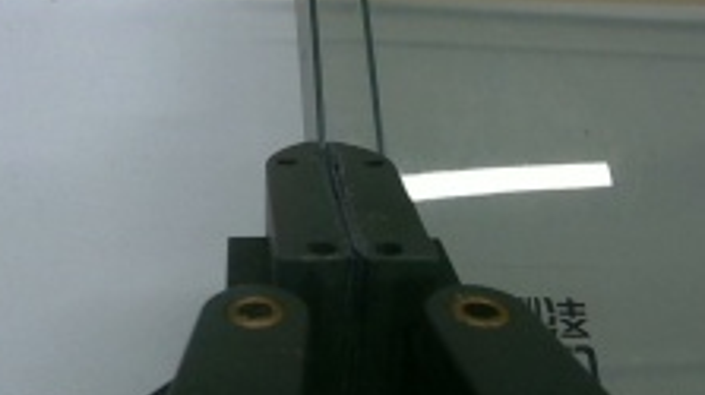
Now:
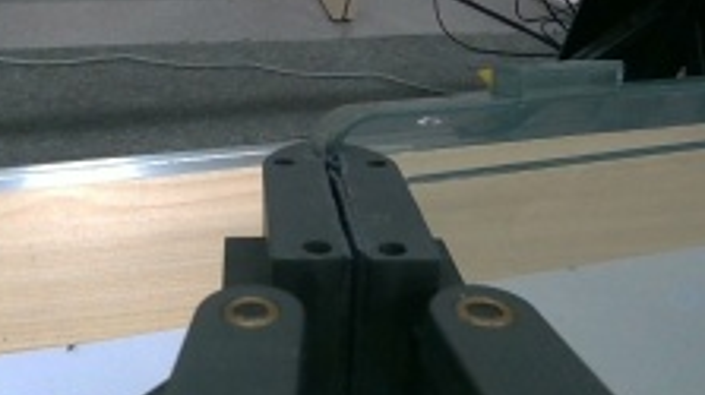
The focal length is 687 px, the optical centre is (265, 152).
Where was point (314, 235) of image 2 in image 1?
on the gripper
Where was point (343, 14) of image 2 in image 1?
out of view
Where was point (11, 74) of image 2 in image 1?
out of view
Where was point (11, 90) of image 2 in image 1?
out of view
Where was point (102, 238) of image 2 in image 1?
out of view
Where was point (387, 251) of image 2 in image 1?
on the gripper
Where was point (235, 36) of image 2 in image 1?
out of view
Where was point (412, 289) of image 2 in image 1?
on the gripper
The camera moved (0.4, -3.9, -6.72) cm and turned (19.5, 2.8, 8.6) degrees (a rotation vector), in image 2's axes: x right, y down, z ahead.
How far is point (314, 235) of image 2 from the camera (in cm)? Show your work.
Match in image 1: it moves with the camera, so can't triangulate
Depth by eye ≈ 8.4 cm
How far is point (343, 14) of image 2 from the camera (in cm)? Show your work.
Match in image 1: out of view, so can't triangulate
Depth by eye ≈ 170.2 cm
